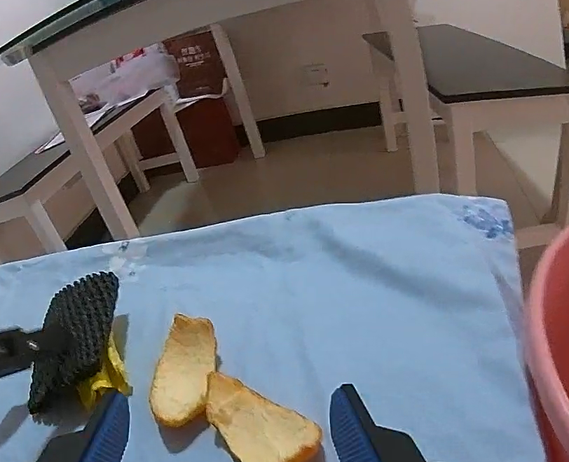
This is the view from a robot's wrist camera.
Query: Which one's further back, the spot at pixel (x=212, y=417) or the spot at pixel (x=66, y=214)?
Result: The spot at pixel (x=66, y=214).
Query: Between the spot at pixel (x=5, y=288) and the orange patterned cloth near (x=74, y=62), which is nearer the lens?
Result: No orange patterned cloth in view.
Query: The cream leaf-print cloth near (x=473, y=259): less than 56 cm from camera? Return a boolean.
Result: Not in the image.
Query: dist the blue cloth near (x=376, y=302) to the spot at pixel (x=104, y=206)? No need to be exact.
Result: Around 70 cm.
